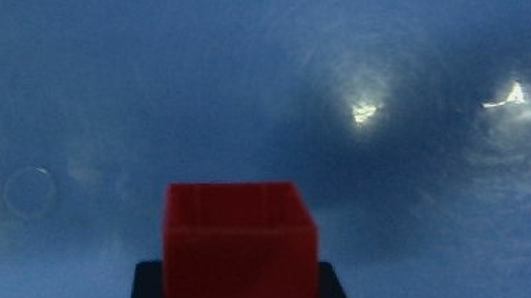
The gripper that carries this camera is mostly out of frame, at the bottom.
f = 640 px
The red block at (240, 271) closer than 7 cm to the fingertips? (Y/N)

Y

